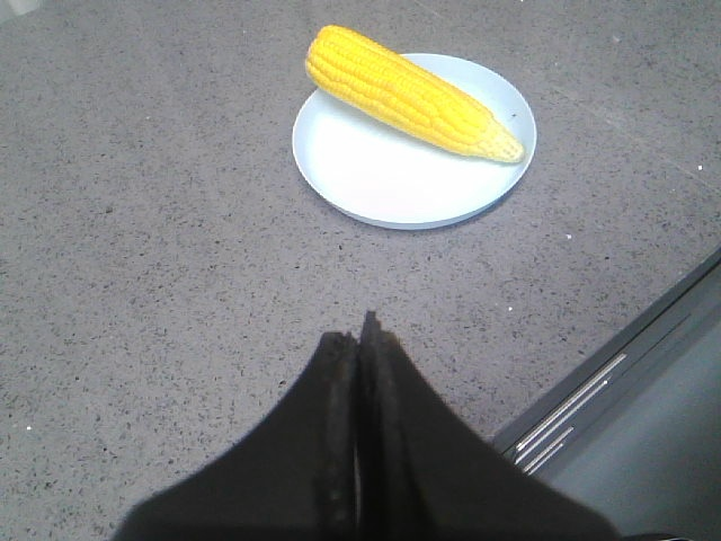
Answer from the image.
Who's closer to the camera, the spot at (77,310) or the spot at (639,100)?
=> spot at (77,310)
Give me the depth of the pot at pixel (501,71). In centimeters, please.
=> Not visible.
Let me know the depth of the plate at pixel (384,179). In centimeters, please.
=> 41.3
